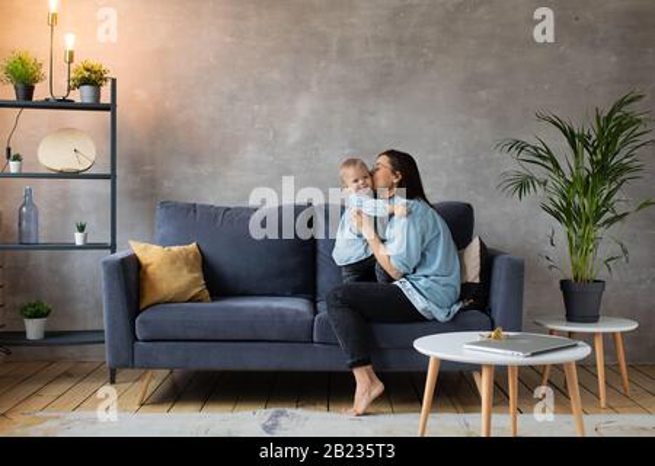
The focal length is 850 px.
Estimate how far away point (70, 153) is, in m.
4.480
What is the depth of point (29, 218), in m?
4.480
